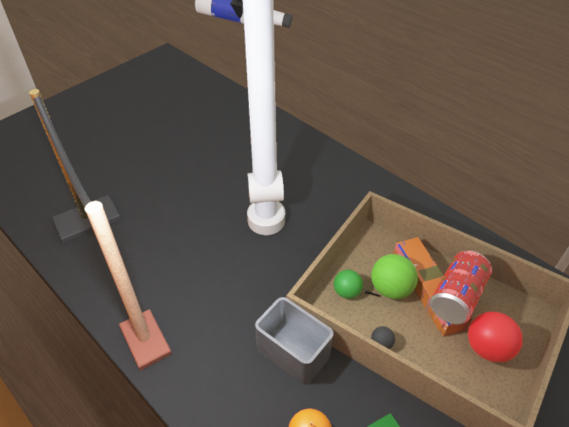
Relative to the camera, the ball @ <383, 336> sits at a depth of 33.5 inches.
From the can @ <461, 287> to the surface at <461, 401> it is 6.9 inches.
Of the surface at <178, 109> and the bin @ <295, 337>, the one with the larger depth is the surface at <178, 109>.
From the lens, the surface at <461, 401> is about 29.9 inches away.
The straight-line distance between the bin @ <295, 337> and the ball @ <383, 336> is 5.9 inches.
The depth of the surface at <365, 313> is 36.5 inches.
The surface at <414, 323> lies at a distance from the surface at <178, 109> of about 32.0 inches.
